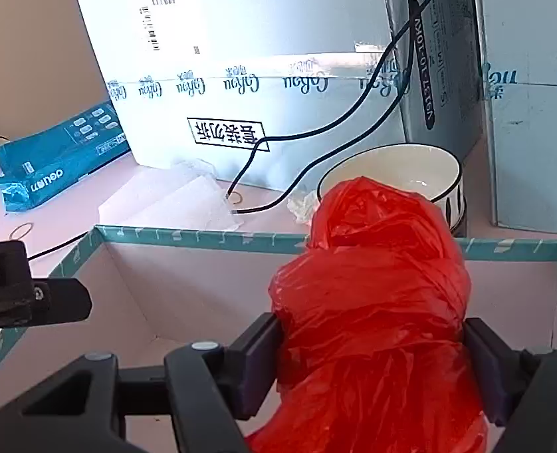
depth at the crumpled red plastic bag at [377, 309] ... 4.5 inches
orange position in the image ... not in the image
